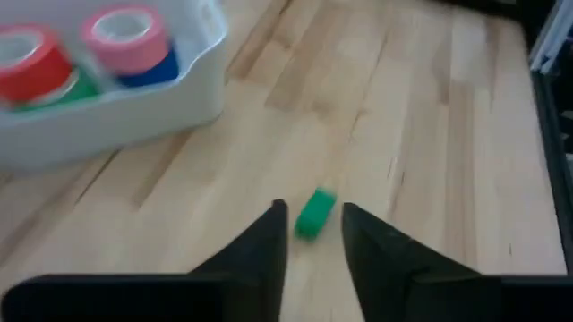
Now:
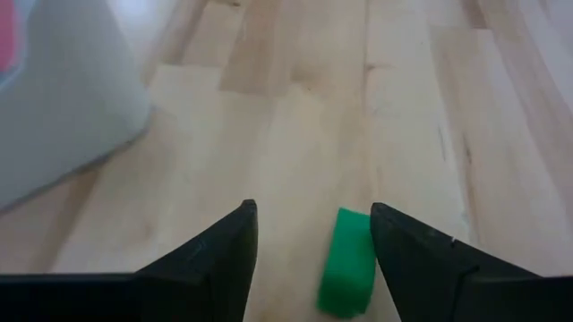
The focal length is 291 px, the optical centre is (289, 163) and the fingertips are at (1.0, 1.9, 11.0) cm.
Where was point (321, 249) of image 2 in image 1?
[301, 204]
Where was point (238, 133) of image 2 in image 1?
[271, 135]
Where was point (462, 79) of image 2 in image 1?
[417, 135]
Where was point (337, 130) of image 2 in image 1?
[329, 146]
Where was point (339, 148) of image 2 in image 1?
[328, 157]
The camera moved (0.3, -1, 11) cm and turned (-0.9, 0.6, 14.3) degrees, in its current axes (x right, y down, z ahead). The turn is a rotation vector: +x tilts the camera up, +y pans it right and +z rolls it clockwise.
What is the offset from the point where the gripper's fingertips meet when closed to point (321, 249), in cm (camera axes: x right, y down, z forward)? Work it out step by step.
Match in image 1: (301, 204)
Lens distortion: small
With the camera's turn undone = (301, 204) rotated by (0.9, -0.6, -14.3) degrees = (307, 196)
Disparity in y = 196 - 249 = -53 px
Pixels from centre = 196 - 163 = 33 px
Depth = (focal length × move down - pixels from centre × move ahead) / disparity = (291 × (-1) - 33 × 11) / (-53) = (-291 - 363) / (-53) = -654 / (-53) = 12.3 cm
Right of the camera = (x - centre x) × depth / focal length = (321 - 289) × 12.3 / 291 = 1.4 cm
Down from the camera = (y - centre y) × depth / focal length = (249 - 163) × 12.3 / 291 = 3.6 cm
From the fingertips = (right, down, depth) - fingertips = (1.4, 3.6, 12.3) - (1.0, 1.9, 11.0) = (0.4, 1.7, 1.3) cm
Would closing now pinch that exact spot? no
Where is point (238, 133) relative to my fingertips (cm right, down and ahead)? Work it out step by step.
Match in image 1: (271, 135)
Lens distortion: small
With the camera's turn undone = (271, 135) rotated by (0.9, -0.6, -14.3) degrees = (261, 136)
Disparity in x = 261 - 238 = 23 px
Pixels from centre = 261 - 289 = -28 px
Depth = (focal length × move right - pixels from centre × move ahead) / disparity = (291 × 0.3 - (-28) × 11) / 23 = (87.3 - (-308)) / 23 = 395.3 / 23 = 17.2 cm
Right of the camera = (x - centre x) × depth / focal length = (238 - 289) × 17.2 / 291 = -3.0 cm
Down from the camera = (y - centre y) × depth / focal length = (133 - 163) × 17.2 / 291 = -1.8 cm
From the fingertips = (right, down, depth) - fingertips = (-3.0, -1.8, 17.2) - (1.0, 1.9, 11.0) = (-4.0, -3.7, 6.2) cm
Would closing now pinch that exact spot? no
